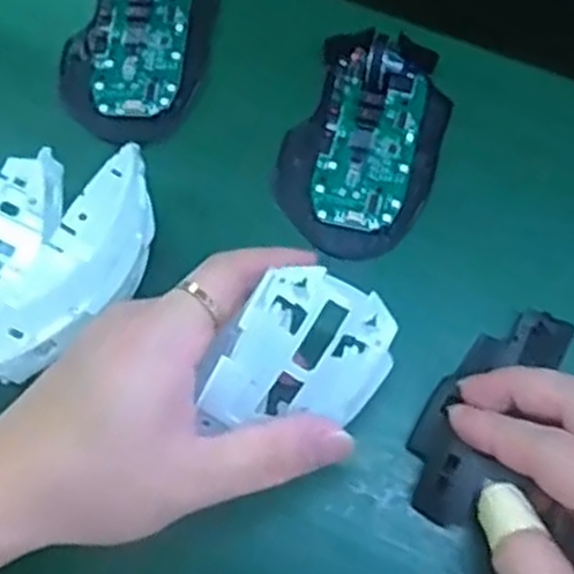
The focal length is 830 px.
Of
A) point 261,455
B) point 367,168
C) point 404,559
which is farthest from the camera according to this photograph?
point 367,168

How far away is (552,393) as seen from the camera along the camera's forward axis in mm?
322

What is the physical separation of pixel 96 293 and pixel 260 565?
0.452 ft

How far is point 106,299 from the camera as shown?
355 millimetres

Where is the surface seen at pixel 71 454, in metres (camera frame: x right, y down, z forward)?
(-0.075, 0.058, 0.300)

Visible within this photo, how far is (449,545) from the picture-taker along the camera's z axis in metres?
0.361

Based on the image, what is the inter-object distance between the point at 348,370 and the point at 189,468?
0.068 meters

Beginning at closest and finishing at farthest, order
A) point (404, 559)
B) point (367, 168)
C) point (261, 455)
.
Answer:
point (261, 455) < point (404, 559) < point (367, 168)

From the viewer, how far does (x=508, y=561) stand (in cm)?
30.8

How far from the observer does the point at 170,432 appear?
303 millimetres

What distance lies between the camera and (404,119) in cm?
41.0

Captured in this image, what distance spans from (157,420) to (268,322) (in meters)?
0.052

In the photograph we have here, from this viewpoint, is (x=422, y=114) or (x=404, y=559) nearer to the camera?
(x=404, y=559)

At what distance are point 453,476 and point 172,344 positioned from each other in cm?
12.6

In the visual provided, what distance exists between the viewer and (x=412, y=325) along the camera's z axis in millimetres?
407

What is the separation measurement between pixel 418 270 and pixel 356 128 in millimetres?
78

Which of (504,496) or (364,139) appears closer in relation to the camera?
(504,496)

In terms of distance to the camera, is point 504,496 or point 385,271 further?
point 385,271

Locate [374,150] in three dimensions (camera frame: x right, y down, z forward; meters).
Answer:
(0.043, -0.067, 0.406)

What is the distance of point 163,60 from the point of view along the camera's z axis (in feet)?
1.406

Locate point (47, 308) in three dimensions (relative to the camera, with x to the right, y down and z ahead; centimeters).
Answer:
(-9.6, 0.8, 34.3)

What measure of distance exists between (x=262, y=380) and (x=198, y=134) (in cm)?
16.7

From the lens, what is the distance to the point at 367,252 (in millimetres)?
398
